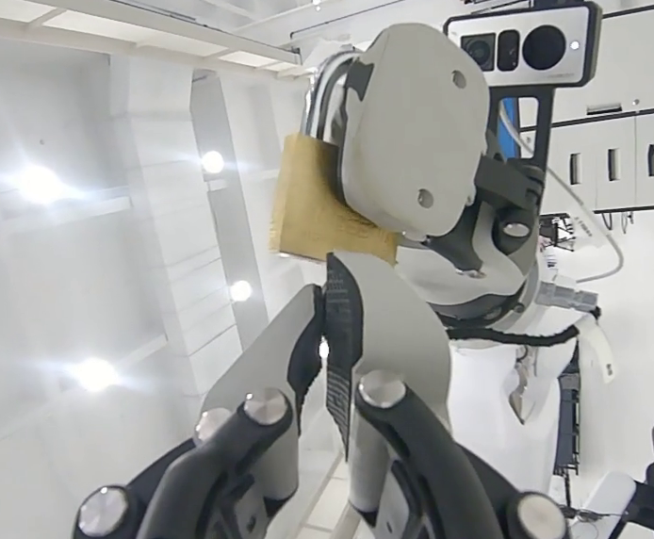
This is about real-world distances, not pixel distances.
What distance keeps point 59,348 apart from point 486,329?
3557mm

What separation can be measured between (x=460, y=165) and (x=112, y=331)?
379.7 centimetres

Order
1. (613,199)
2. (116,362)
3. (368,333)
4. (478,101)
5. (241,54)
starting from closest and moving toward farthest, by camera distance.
(368,333) < (478,101) < (613,199) < (116,362) < (241,54)

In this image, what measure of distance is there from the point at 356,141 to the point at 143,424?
13.234 ft

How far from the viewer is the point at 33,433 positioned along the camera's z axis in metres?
2.893

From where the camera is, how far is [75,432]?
10.301 ft

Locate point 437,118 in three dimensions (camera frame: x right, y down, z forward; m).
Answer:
(0.030, -0.040, 0.123)

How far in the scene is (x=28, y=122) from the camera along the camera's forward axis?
10.009 ft

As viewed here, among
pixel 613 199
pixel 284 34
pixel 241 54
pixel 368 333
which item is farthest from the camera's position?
pixel 284 34

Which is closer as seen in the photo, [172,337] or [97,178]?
[97,178]

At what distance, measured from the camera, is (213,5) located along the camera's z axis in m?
4.548

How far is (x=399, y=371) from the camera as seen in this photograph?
97 mm

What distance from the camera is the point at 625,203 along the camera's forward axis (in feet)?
5.866

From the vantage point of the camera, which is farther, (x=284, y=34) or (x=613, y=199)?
(x=284, y=34)

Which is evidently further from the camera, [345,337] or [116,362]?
[116,362]

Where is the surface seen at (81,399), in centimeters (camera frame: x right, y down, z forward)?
(-182.1, 97.2, 320.7)

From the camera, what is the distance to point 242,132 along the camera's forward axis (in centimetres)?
484.8

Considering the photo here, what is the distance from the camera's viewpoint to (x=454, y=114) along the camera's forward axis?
126 mm

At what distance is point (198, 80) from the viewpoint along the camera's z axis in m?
4.514

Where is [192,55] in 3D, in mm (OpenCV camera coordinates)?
(-1248, -2029, 4218)

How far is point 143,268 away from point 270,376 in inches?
156.23

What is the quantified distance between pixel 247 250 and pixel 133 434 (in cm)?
208.2

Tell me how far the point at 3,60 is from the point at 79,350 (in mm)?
2103
